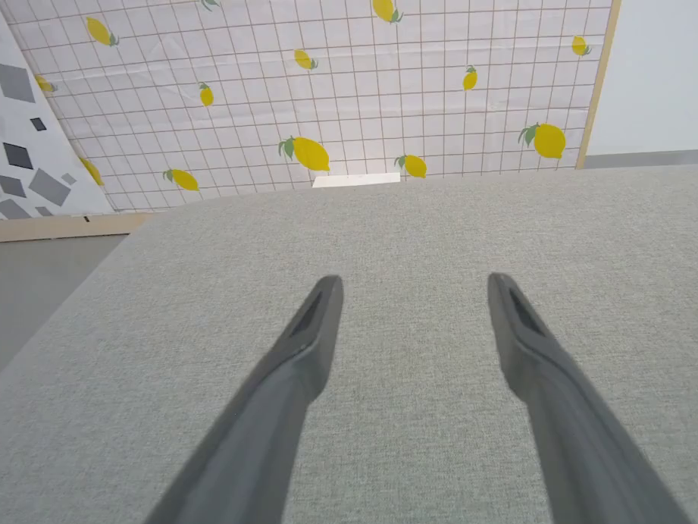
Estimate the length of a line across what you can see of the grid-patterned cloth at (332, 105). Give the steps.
True size ≈ 124.4 cm
Edge pixels: (51, 105), (589, 105)
Size in the image = 589 − 51 = 538 px
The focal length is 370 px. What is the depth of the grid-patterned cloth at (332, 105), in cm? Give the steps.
Depth = focal length × true size ÷ size in the image = 370 × 124.4 ÷ 538 = 85.6 cm
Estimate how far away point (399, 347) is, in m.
0.234
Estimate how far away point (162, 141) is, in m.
0.876
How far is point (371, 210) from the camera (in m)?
0.374
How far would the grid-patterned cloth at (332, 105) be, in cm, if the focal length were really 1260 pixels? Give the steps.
Depth = focal length × true size ÷ size in the image = 1260 × 124.4 ÷ 538 = 291.3 cm
